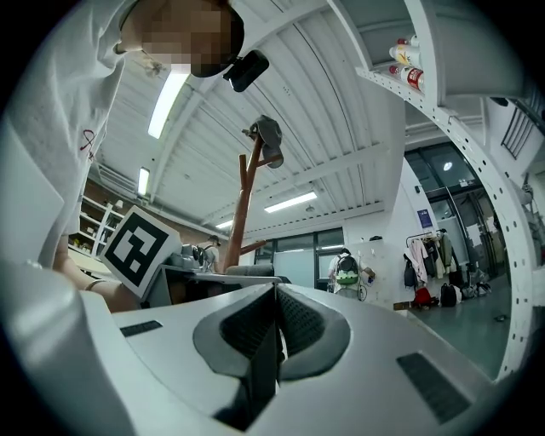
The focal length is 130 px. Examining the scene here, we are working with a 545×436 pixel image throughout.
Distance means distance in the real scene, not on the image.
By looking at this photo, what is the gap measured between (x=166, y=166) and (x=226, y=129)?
1.733m

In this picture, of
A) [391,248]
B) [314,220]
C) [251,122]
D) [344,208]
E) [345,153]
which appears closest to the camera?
[251,122]

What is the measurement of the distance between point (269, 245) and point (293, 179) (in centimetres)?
293.0

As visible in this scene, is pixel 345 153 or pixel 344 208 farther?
pixel 344 208

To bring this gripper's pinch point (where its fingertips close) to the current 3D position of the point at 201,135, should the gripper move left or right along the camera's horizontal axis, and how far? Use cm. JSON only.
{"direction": "left", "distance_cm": 113.4}

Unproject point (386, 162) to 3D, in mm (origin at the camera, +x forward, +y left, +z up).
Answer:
(1578, -1808, 922)

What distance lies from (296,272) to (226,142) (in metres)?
3.890

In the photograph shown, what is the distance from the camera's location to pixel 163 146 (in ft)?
5.471

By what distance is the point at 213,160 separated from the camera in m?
2.117

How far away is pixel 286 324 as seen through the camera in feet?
0.269

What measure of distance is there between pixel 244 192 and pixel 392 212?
3583 mm

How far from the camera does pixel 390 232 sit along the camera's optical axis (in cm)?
228.6

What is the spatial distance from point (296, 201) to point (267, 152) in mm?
2091

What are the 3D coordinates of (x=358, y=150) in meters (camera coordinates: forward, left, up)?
(1.674, -1.329, 1.092)

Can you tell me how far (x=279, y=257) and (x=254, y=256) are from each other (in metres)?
0.989

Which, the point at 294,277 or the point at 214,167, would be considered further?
the point at 294,277

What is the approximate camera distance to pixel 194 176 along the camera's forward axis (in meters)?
2.493

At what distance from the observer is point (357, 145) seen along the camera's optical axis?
161.1 cm

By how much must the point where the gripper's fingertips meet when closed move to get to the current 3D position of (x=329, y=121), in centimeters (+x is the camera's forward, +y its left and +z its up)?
(128.5, -75.6, 136.4)

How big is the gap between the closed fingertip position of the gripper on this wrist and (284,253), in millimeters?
4423

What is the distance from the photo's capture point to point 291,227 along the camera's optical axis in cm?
416.2

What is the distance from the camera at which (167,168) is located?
87.50 inches

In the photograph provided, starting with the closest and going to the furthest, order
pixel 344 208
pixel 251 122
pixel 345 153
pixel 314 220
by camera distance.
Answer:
pixel 251 122, pixel 345 153, pixel 344 208, pixel 314 220

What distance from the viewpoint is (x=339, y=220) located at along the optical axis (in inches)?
129.44

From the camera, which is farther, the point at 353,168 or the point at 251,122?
the point at 353,168

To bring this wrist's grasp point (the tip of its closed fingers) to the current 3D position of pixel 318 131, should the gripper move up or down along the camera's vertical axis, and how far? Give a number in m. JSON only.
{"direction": "up", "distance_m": 1.292}

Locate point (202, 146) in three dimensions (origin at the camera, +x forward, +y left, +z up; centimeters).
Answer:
(184.9, 121.2, 123.2)
